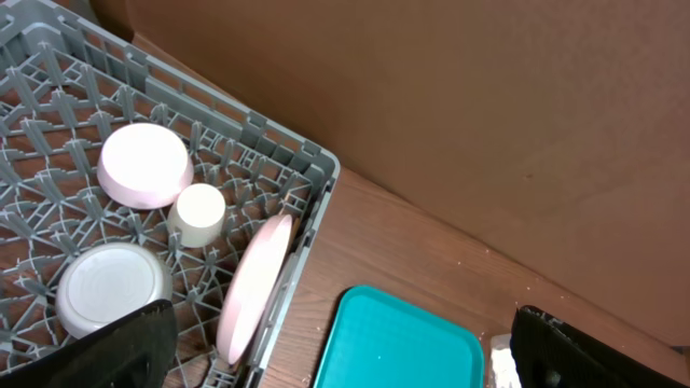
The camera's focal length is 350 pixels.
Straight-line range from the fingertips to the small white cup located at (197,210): 38cm.
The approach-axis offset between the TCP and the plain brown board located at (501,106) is 38cm.
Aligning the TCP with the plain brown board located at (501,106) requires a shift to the right.
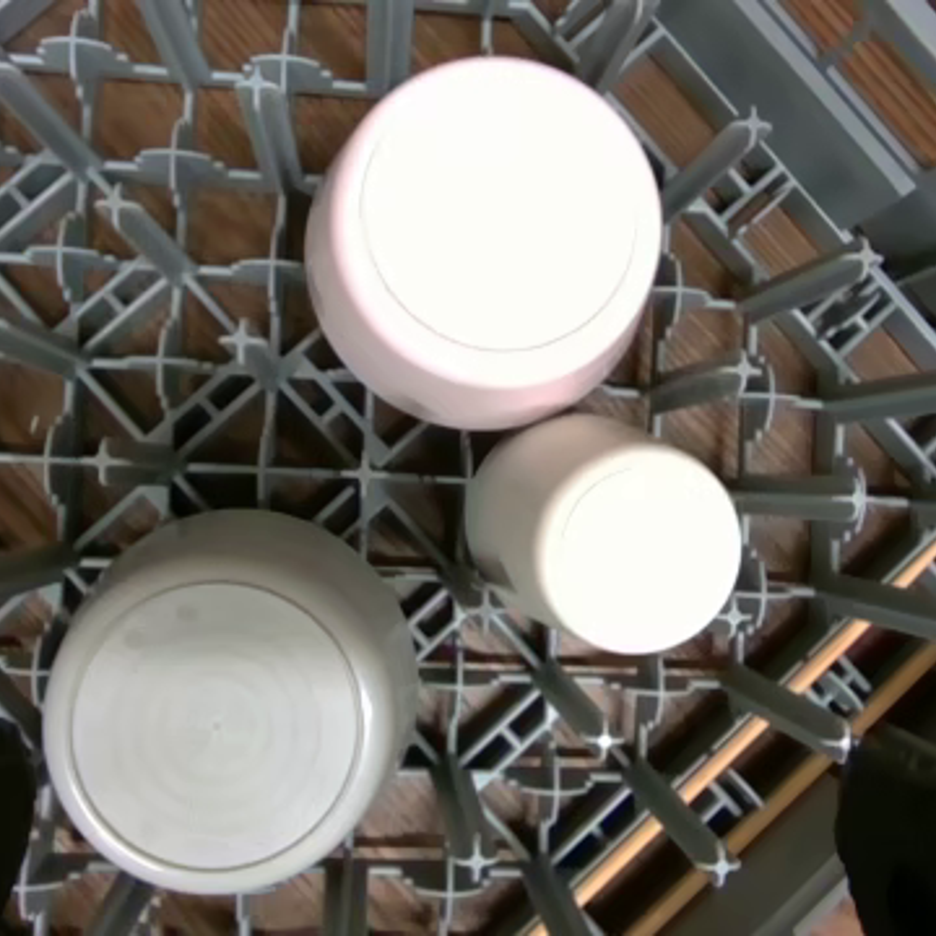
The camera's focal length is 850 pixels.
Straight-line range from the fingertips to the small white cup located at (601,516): 14cm.
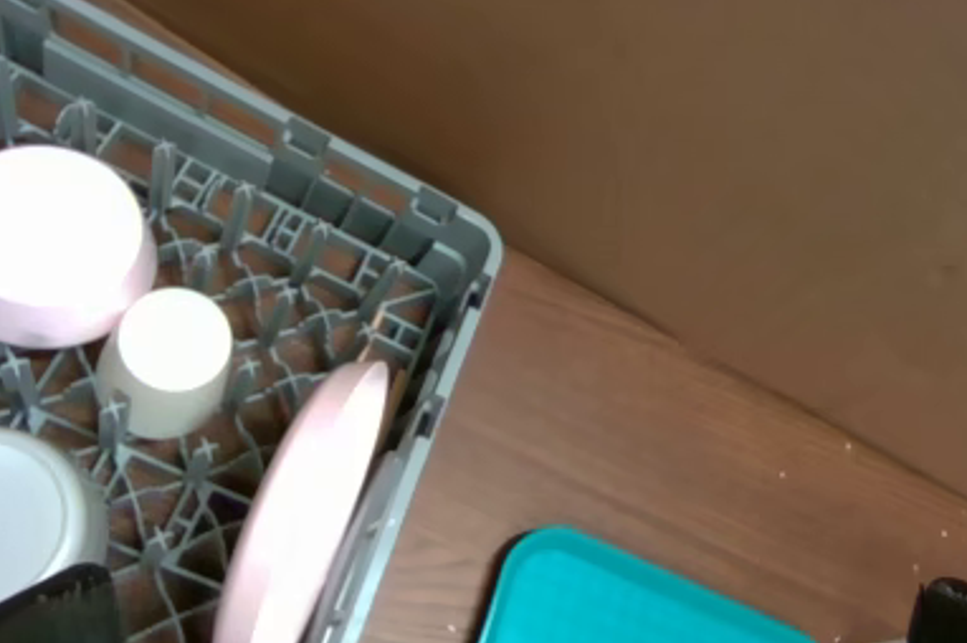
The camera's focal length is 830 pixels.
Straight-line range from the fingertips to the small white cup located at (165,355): 38cm.
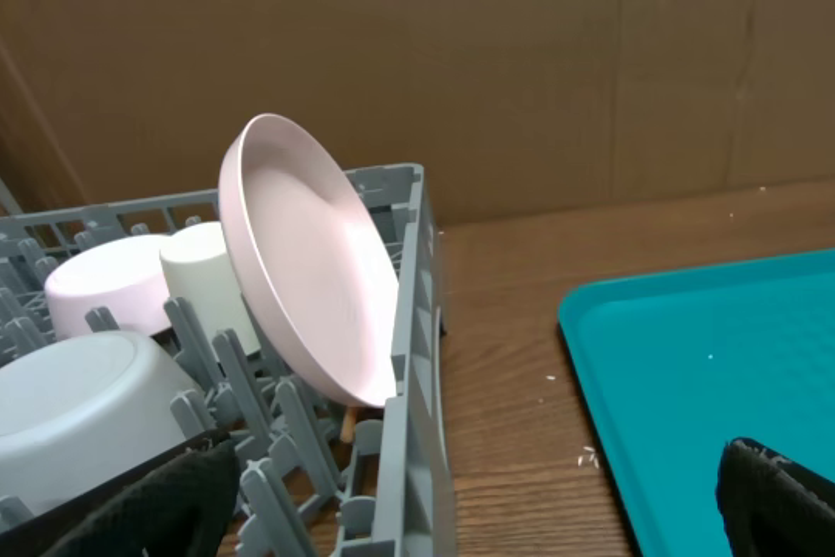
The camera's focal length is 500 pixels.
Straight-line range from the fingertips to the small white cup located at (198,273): 31cm.
